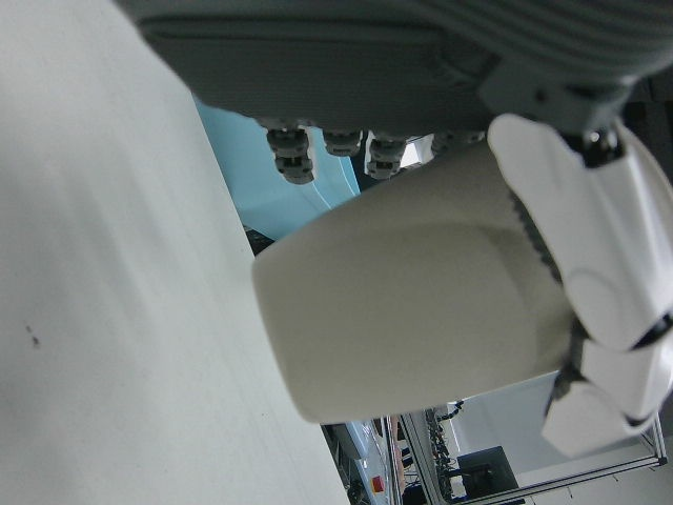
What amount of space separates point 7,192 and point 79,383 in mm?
89

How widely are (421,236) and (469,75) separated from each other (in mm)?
46

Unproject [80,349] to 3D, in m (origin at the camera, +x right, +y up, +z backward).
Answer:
(-0.118, -0.046, -0.223)

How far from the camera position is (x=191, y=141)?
43.8 centimetres

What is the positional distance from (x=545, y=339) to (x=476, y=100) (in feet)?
0.19

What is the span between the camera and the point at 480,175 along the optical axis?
114 millimetres

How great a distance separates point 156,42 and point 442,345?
8.6 centimetres

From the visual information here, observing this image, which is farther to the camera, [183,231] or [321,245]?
[183,231]

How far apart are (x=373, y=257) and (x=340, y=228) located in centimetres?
1.2

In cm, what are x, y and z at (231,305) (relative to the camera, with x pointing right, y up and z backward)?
(-9.0, -4.7, -41.3)

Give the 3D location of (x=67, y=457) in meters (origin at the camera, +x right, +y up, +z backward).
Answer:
(-0.110, -0.084, -0.198)

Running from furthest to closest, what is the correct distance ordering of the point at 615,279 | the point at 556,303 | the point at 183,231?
1. the point at 183,231
2. the point at 556,303
3. the point at 615,279

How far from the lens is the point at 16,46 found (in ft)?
0.80

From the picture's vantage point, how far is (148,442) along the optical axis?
25.1 centimetres

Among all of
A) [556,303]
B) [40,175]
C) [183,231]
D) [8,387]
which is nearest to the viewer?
[556,303]

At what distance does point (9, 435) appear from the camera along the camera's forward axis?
17.6 centimetres

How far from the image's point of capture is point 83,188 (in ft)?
0.86

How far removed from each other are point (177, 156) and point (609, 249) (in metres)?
0.37

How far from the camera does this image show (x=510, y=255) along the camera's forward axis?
0.361 ft

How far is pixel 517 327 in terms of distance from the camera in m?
0.11

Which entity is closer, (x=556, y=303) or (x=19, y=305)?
(x=556, y=303)

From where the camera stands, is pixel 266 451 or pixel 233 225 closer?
pixel 266 451

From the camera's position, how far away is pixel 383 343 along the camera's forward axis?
0.12 metres
